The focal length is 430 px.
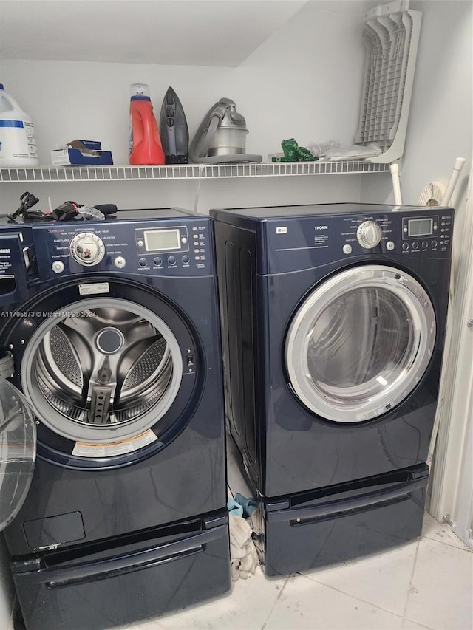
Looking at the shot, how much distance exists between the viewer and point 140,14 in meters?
1.40

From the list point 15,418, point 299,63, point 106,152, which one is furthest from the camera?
point 299,63

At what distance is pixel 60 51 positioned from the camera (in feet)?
5.50

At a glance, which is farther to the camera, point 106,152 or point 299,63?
point 299,63

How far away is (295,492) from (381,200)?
1444mm

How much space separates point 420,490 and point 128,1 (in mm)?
1995

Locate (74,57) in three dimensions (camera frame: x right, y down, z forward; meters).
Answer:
(-0.66, -1.05, 1.76)

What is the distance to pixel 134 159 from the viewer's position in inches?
69.2

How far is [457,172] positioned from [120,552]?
1775 mm

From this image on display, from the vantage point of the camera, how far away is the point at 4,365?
1.13 m

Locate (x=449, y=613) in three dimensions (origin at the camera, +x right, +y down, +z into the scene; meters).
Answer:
(0.75, 1.05, 1.51)

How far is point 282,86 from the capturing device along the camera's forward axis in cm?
207

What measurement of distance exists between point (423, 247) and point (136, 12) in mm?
1200

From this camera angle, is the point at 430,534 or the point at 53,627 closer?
the point at 53,627

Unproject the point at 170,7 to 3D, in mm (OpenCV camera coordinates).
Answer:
(-208, -970, 1355)

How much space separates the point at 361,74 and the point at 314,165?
66cm

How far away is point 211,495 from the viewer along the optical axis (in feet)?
4.85

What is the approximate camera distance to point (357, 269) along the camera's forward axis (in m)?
1.36

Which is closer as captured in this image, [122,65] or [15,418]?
[15,418]

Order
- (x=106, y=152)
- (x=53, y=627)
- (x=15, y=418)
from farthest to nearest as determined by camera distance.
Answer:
(x=106, y=152), (x=53, y=627), (x=15, y=418)

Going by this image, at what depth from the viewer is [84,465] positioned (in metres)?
1.30

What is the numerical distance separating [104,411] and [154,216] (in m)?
0.67

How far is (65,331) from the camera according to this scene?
4.76ft
